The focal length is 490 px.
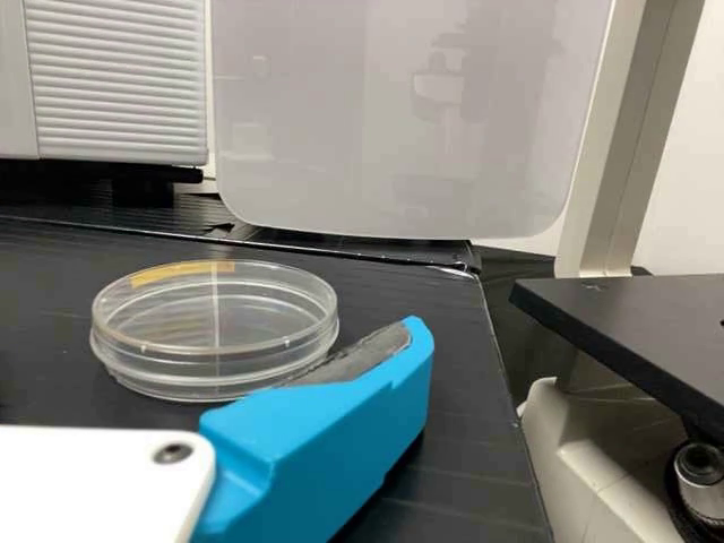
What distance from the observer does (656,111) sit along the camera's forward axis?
19.9cm

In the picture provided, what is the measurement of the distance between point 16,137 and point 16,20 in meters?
0.08

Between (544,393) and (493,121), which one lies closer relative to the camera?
(544,393)

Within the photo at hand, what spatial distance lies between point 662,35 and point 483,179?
14.6 centimetres

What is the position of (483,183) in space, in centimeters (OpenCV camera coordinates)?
(8.1, -5.8, 33.0)

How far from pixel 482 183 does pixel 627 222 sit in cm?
13.0

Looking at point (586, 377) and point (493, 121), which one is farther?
point (493, 121)

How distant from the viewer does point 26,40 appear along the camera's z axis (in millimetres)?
354

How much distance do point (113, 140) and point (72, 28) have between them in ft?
0.26

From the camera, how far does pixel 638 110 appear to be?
0.645ft

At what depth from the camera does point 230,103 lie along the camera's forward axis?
32.2 centimetres

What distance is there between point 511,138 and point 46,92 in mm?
335

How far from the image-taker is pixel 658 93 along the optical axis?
0.20 metres

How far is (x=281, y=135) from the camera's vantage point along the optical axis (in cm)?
32.7

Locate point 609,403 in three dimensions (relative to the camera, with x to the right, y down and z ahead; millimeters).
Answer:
(93, 50, 187)

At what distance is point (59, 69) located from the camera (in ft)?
1.20

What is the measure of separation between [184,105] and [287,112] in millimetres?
126

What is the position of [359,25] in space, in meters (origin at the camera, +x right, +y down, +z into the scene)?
(-0.002, -0.146, 0.296)

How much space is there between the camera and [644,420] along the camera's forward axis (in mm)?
190

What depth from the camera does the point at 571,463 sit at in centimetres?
17.7

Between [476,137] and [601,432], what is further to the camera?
[476,137]
